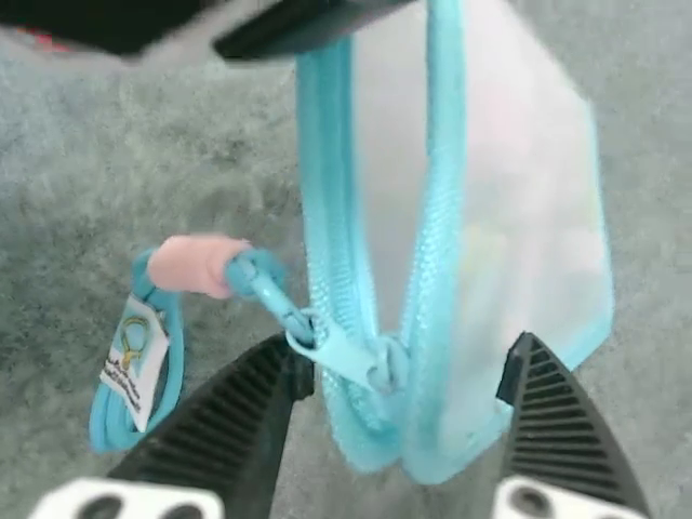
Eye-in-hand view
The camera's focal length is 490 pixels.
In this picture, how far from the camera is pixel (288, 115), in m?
0.225 m
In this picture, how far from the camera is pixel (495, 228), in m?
0.232 m
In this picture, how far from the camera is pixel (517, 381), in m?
0.111 m
